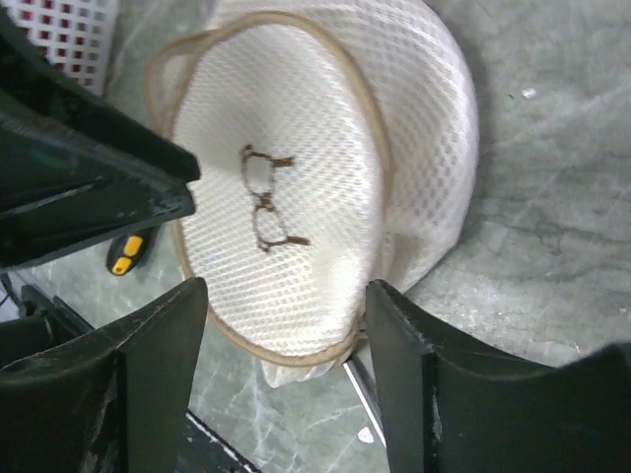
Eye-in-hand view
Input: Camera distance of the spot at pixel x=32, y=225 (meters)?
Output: 0.168 meters
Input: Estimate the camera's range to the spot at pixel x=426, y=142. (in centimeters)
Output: 18.5 centimeters
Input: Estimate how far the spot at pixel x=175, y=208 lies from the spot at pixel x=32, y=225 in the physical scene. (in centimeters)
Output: 5.7 centimeters
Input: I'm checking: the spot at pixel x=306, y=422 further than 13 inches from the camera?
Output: No
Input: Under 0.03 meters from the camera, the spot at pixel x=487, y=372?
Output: No
